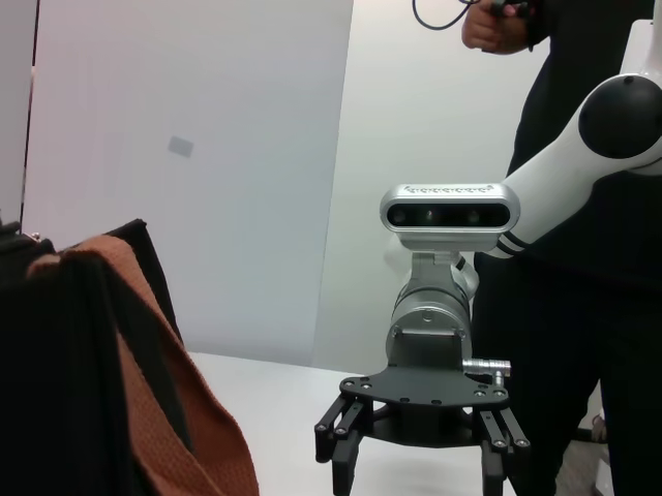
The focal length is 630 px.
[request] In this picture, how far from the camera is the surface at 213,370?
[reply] 78.7 centimeters
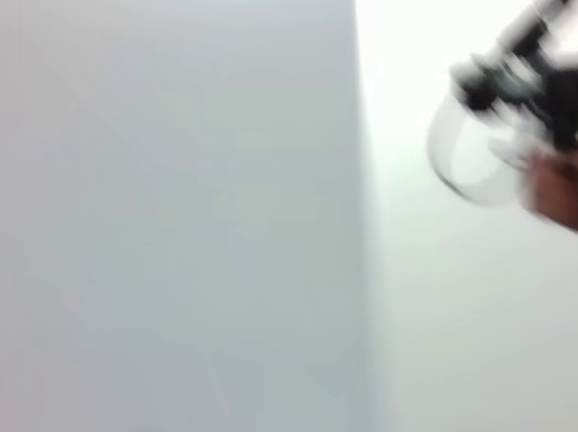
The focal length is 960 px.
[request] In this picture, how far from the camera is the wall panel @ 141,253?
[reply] 90.1 centimeters
